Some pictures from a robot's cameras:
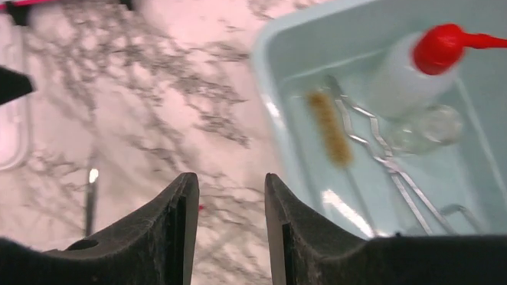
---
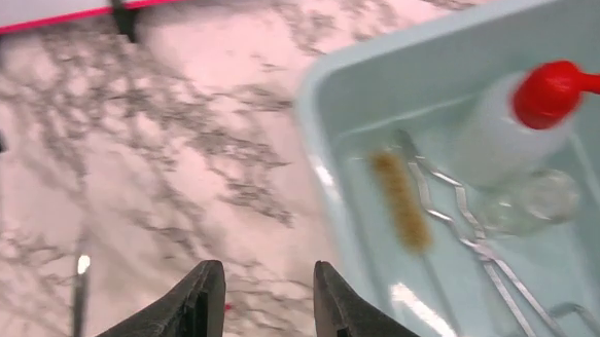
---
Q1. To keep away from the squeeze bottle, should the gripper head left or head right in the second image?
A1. left

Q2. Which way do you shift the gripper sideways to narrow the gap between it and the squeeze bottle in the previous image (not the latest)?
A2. right

